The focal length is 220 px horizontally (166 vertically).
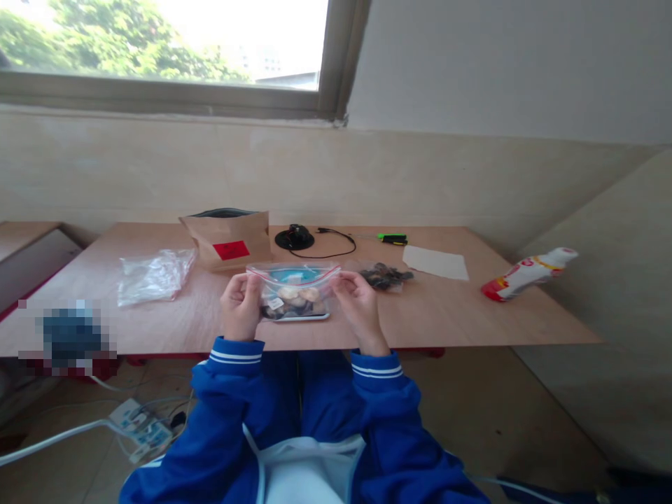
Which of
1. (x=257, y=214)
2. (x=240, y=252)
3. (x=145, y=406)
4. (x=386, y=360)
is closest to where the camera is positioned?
(x=386, y=360)

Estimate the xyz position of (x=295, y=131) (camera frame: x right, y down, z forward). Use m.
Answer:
(-0.100, -0.385, 0.533)

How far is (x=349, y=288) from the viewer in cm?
34.0

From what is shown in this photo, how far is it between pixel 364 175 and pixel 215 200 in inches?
17.60

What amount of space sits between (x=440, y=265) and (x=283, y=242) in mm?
467

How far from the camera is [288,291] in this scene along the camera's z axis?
0.958 feet

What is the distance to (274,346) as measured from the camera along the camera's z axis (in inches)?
16.30

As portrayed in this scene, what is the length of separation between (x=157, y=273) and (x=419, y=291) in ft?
2.110

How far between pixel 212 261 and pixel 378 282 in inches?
16.12

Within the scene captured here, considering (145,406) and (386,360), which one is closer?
(386,360)

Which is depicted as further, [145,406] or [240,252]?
[145,406]

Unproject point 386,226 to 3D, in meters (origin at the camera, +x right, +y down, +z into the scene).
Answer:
(0.171, -0.118, 0.823)

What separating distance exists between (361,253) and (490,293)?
13.08 inches

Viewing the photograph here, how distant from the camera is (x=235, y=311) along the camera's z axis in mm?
279

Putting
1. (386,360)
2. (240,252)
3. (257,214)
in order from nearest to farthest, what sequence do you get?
(386,360) < (257,214) < (240,252)

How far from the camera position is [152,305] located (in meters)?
0.435

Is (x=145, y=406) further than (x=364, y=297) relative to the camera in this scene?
Yes

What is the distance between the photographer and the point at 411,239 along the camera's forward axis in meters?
0.776

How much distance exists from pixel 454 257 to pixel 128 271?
0.885 meters

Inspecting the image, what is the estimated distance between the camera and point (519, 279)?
1.790 ft

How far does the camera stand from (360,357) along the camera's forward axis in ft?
0.986

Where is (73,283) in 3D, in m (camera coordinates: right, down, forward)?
(-0.612, 0.098, 0.437)

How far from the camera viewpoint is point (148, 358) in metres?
0.784
